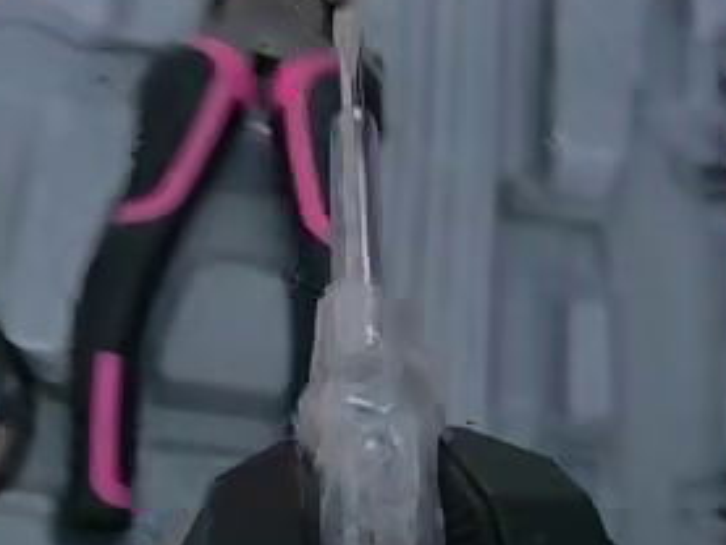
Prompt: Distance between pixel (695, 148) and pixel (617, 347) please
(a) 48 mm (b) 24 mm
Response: (a) 48 mm

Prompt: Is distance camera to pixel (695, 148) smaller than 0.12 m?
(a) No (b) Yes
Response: (a) No

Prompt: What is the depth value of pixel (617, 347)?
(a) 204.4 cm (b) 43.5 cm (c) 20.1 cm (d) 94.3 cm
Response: (c) 20.1 cm

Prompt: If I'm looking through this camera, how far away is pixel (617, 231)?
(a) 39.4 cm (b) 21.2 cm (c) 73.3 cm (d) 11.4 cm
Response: (b) 21.2 cm

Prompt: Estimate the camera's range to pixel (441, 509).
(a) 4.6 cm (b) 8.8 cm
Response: (b) 8.8 cm

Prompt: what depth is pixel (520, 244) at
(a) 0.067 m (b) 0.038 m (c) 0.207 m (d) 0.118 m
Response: (c) 0.207 m

